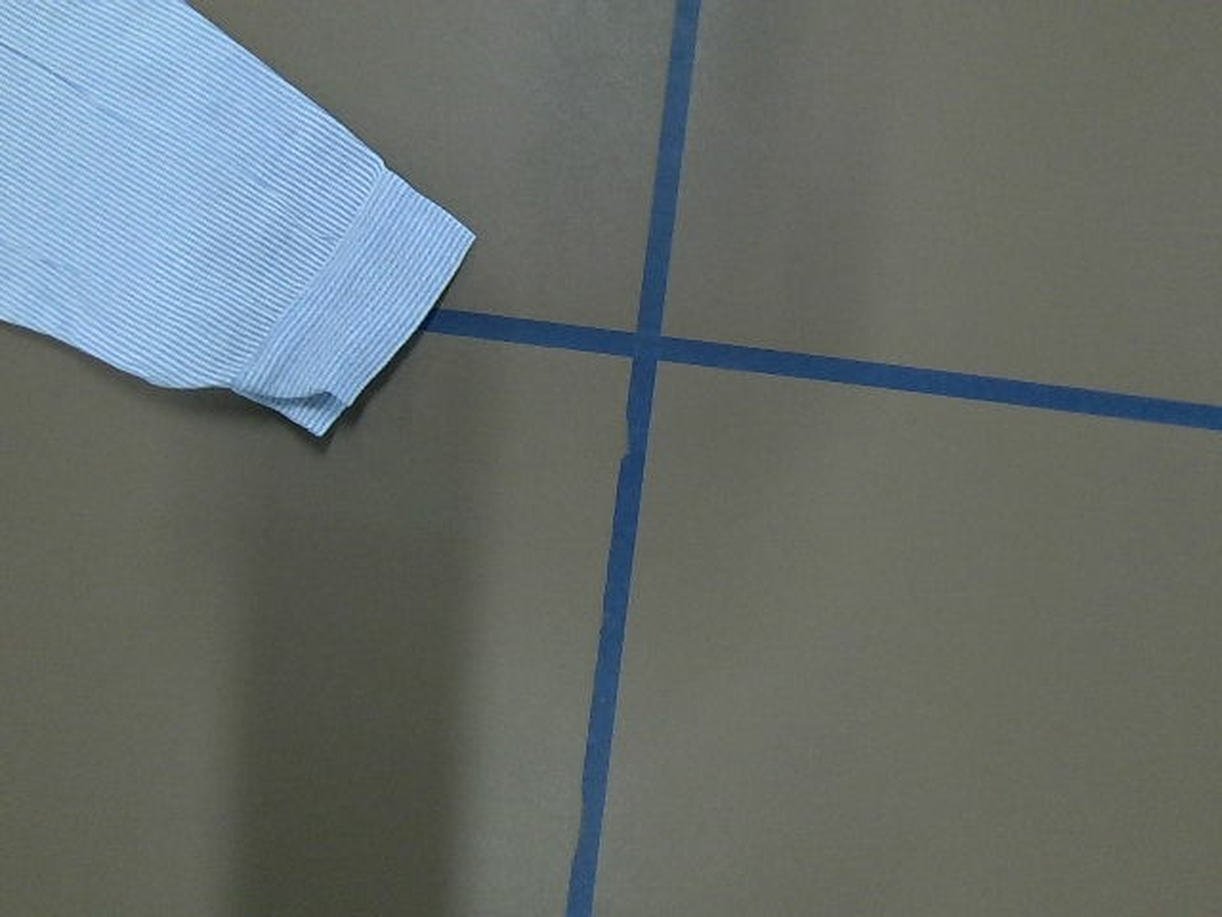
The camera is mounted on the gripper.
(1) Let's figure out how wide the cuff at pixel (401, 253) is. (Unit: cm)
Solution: Around 4.2 centimetres
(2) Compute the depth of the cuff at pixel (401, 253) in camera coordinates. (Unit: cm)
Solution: Around 35.1 centimetres
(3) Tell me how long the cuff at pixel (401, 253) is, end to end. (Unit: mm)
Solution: Around 102 millimetres
